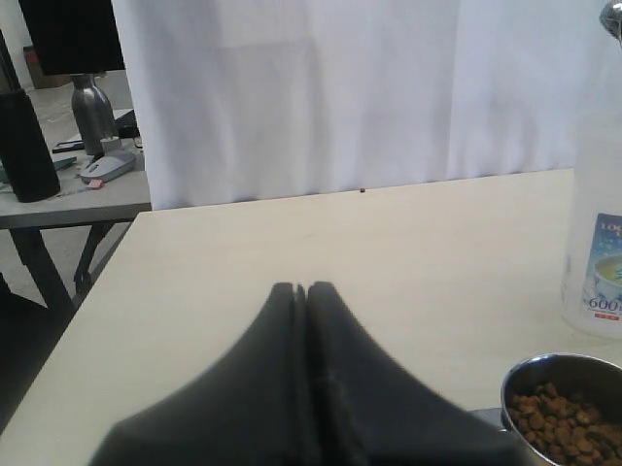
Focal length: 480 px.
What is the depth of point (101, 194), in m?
0.830
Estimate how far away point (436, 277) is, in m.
0.487
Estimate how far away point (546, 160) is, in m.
0.690
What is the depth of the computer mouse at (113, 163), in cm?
97.7
